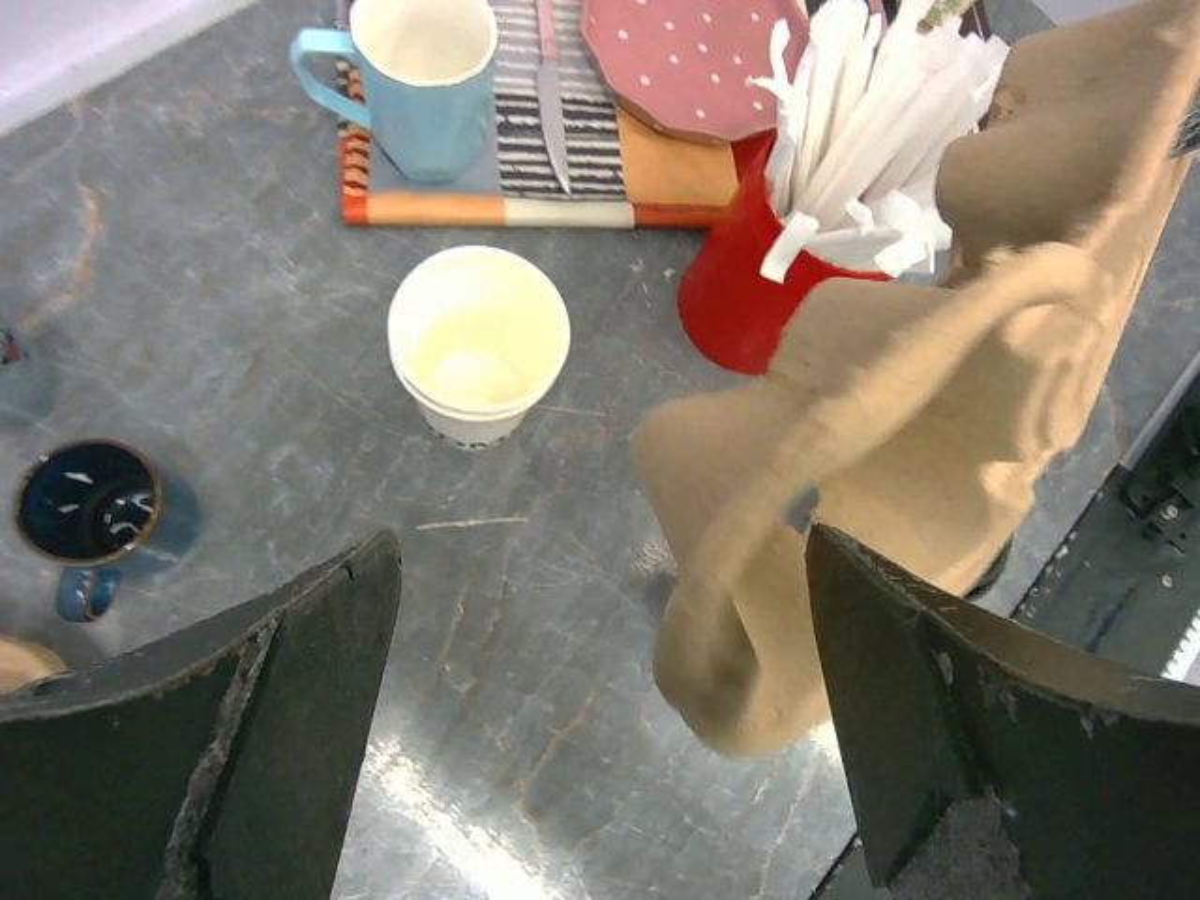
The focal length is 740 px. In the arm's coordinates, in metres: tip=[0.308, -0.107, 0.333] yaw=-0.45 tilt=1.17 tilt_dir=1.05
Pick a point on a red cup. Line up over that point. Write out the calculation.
Red cup: pixel (735, 314)
Going straight down, the gripper lands at: (523, 629)
Error right in the picture ≈ 0.126 m
Error up in the picture ≈ 0.194 m
Picture right, in the arm's axes = (cos(yaw), sin(yaw)) = (cos(-0.45), sin(-0.45)) = (0.900, -0.435)
Picture up, in the arm's axes = (-sin(yaw), cos(yaw)) = (0.435, 0.900)
Move = error right * picture right + error up * picture up = 0.126 * (0.900, -0.435) + 0.194 * (0.435, 0.900) = (0.198, 0.120) m
New position = tip + move = (0.308, -0.107) + (0.198, 0.120) = (0.506, 0.013) m
Distance to move = sqrt(0.198^2 + 0.120^2) = 0.232 m
Lined up already (within 0.02 m)? 0.232 >= 0.02, so no
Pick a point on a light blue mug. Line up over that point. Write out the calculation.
Light blue mug: pixel (422, 55)
Going straight down, the gripper lands at: (523, 629)
Error right in the picture ≈ -0.077 m
Error up in the picture ≈ 0.337 m
Picture right, in the arm's axes = (cos(yaw), sin(yaw)) = (cos(-0.45), sin(-0.45)) = (0.900, -0.435)
Picture up, in the arm's axes = (-sin(yaw), cos(yaw)) = (0.435, 0.900)
Move = error right * picture right + error up * picture up = -0.077 * (0.900, -0.435) + 0.337 * (0.435, 0.900) = (0.077, 0.337) m
New position = tip + move = (0.308, -0.107) + (0.077, 0.337) = (0.385, 0.230) m
Distance to move = sqrt(0.077^2 + 0.337^2) = 0.346 m
Lined up already (within 0.02 m)? 0.346 >= 0.02, so no
